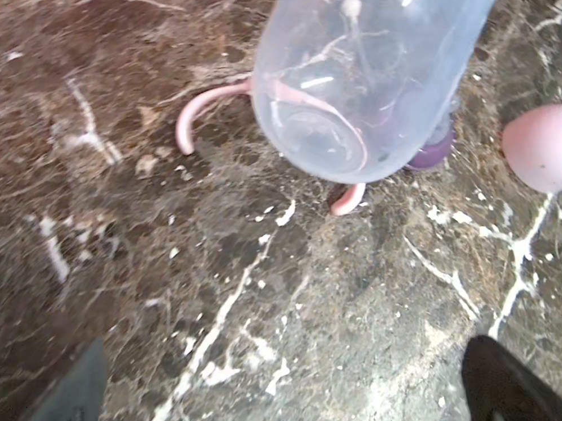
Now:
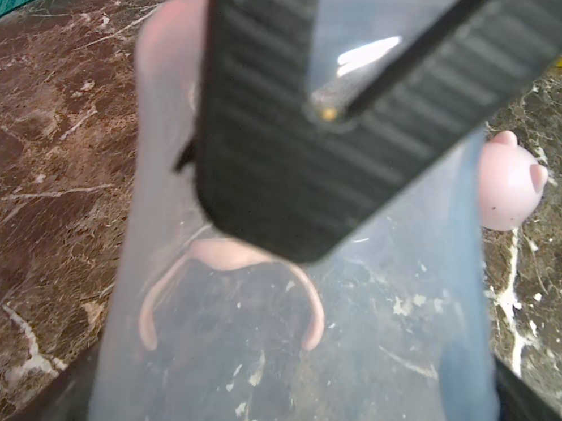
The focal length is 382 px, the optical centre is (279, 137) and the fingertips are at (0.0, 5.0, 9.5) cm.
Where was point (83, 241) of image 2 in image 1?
[148, 51]
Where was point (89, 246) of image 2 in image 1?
[153, 58]
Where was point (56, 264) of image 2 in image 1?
[121, 62]
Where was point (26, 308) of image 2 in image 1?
[87, 90]
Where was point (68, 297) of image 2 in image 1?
[127, 95]
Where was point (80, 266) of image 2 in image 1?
[142, 73]
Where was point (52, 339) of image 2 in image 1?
[107, 125]
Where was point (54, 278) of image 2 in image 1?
[116, 73]
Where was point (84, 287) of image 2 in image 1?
[143, 92]
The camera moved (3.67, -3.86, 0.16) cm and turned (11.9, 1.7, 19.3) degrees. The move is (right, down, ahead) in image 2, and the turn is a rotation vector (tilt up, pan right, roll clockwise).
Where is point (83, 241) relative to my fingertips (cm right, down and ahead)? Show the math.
Match in image 1: (148, 51)
Lens distortion: small, but non-square pixels can throw off triangulation
Estimated depth ≈ 29.5 cm
Right of the camera ≈ -15.1 cm
Down from the camera ≈ 7.5 cm
From the fingertips = (right, down, depth) - fingertips = (-15.1, 7.5, 29.5) - (0.0, 5.0, 9.5) = (-15.1, 2.5, 20.0) cm
Between the fingers? no
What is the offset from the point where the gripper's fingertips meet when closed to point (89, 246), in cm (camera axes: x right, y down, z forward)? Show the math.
Match in image 1: (153, 58)
Lens distortion: small, but non-square pixels can throw off triangulation
Estimated depth ≈ 29.3 cm
Right of the camera ≈ -14.6 cm
Down from the camera ≈ 7.9 cm
From the fingertips = (right, down, depth) - fingertips = (-14.6, 7.9, 29.3) - (0.0, 5.0, 9.5) = (-14.6, 2.9, 19.8) cm
Between the fingers? no
